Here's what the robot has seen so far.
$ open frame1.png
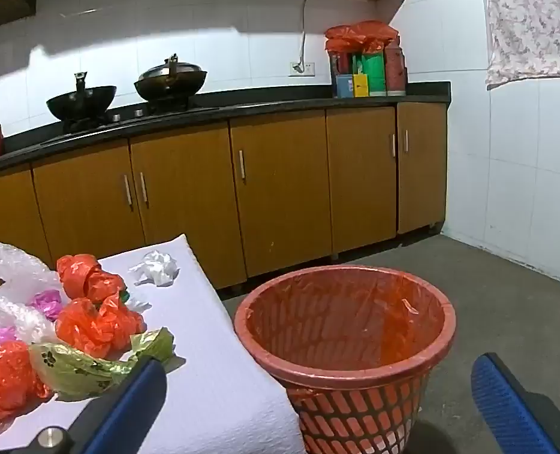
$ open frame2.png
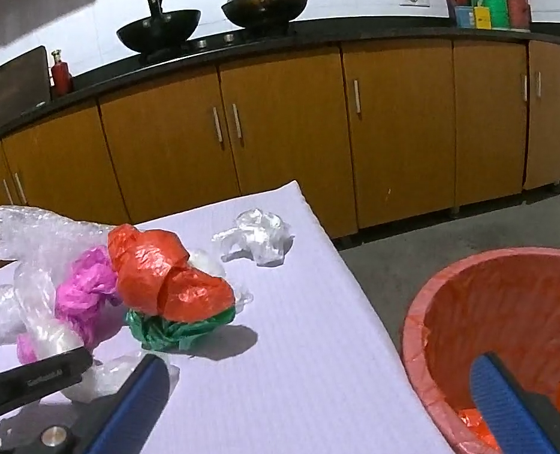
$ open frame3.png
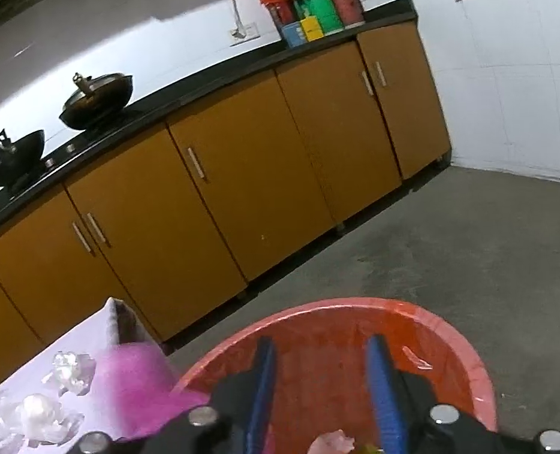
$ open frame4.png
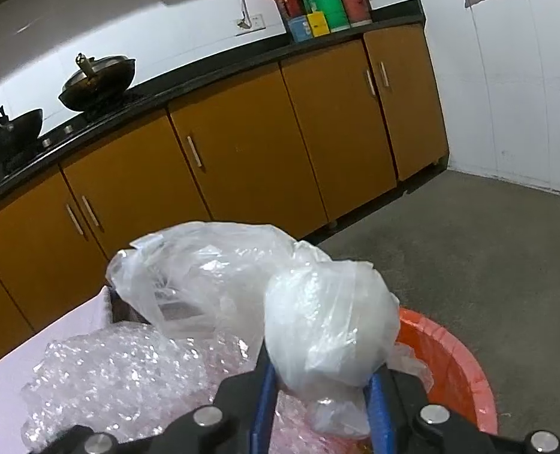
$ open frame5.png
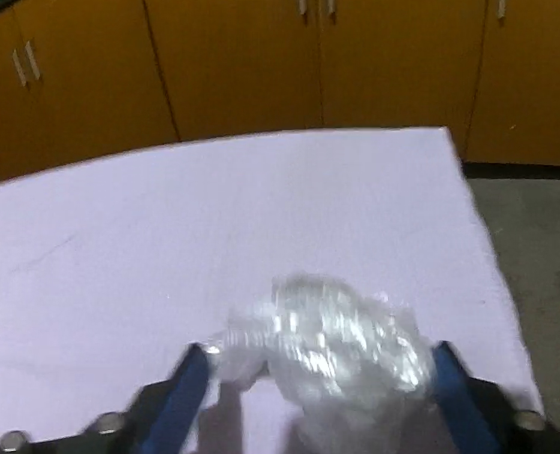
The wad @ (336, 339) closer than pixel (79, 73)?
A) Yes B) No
A
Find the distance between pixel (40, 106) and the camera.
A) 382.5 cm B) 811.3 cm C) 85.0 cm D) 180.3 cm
C
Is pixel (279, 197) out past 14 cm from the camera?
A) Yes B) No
A
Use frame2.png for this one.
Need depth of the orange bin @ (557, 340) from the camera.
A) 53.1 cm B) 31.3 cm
B
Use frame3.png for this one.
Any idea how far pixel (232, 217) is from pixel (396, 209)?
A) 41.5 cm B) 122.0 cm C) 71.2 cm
C
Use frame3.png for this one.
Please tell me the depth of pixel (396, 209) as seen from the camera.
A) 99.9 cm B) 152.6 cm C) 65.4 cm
B
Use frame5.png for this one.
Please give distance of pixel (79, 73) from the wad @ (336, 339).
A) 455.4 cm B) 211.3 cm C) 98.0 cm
C
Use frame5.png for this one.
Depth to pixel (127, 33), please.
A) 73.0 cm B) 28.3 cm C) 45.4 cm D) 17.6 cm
A
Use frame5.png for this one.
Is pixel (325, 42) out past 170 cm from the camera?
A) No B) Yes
A
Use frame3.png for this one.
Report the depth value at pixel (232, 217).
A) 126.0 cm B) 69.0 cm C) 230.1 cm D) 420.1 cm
A
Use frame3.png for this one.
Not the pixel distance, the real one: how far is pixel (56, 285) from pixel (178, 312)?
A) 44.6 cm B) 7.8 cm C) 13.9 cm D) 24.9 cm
A
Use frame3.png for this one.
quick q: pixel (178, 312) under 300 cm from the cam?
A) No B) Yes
B
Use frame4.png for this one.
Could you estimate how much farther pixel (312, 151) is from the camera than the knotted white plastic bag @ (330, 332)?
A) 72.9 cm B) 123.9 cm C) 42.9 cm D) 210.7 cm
B
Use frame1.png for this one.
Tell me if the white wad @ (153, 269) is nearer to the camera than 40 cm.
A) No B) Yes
A
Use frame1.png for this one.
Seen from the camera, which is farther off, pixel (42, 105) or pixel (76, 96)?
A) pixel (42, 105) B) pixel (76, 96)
A
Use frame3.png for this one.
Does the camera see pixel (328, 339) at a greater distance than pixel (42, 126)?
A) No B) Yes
A
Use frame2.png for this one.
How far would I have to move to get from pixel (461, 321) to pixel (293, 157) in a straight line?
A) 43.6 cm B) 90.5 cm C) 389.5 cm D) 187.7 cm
B
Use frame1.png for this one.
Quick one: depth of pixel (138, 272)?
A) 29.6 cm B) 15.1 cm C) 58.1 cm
C
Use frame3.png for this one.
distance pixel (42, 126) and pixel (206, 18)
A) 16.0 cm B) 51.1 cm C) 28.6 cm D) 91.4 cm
D
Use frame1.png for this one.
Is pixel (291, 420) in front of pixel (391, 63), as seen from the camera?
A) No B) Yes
B
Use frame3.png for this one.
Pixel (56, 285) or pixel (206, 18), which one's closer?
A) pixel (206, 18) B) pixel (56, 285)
B
